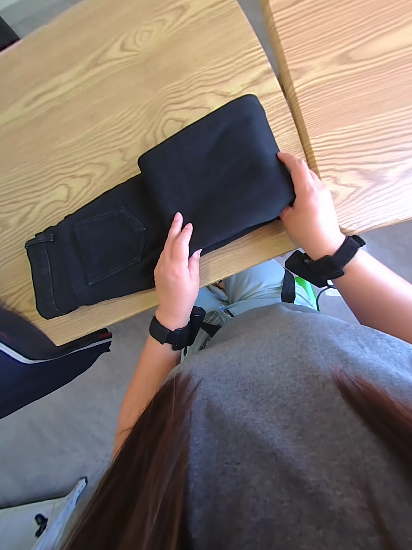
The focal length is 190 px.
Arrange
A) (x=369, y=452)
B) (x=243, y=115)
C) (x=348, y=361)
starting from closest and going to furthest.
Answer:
1. (x=369, y=452)
2. (x=348, y=361)
3. (x=243, y=115)

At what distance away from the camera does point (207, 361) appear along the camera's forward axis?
22.4 centimetres

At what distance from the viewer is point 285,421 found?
147 millimetres

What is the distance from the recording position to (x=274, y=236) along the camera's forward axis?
0.322 meters

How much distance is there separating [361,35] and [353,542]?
1.887 feet

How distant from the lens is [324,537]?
0.323 ft

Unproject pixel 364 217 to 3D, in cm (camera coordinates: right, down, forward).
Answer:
(24.8, -9.0, 29.9)

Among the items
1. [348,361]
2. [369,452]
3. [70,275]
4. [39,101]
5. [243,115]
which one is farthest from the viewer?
[39,101]

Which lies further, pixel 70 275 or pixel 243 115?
pixel 70 275

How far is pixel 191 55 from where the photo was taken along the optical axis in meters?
0.337

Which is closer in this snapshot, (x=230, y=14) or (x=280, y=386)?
(x=280, y=386)

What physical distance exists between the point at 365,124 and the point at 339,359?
367 mm

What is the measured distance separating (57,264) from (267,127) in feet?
1.313

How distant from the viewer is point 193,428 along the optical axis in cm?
16.8

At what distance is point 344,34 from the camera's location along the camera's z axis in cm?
30.5

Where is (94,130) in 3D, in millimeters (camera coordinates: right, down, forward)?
(-211, -275, 363)

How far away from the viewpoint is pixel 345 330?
186 mm

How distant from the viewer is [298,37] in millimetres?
314

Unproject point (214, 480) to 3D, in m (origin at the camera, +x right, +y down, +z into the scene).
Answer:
(0.006, 0.146, 0.136)

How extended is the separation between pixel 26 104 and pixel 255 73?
0.454 m

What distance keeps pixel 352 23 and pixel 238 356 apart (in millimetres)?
534

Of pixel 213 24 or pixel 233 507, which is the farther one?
pixel 213 24

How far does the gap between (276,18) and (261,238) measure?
36.8cm
